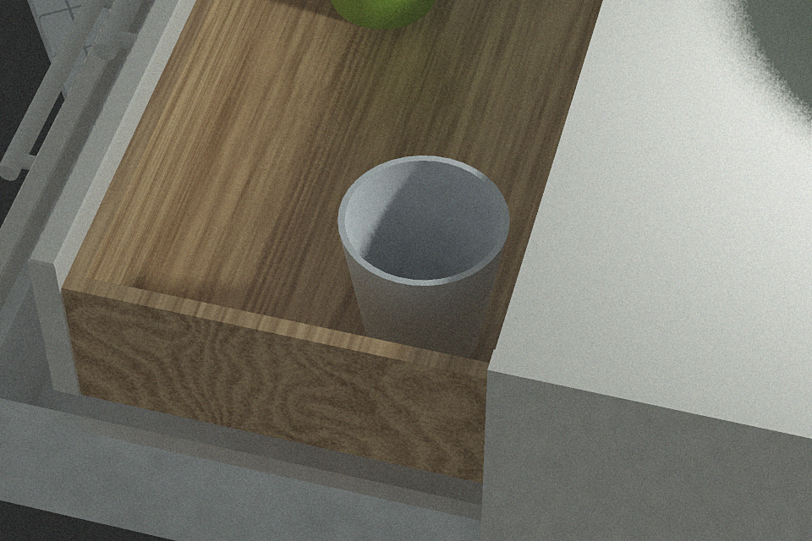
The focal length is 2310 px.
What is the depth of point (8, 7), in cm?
266.2
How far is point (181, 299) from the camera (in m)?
0.959
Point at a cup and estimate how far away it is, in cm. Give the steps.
Location: (424, 242)
Opposite edges: (339, 232), (498, 266)
Apparent span = √((498 - 339)² + (266 - 232)²) = 163 px
Actual span ≈ 6.9 cm
Depth = focal length · actual span / apparent span = 2310 · 6.9 / 163 = 97.8 cm
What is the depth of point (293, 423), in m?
0.995
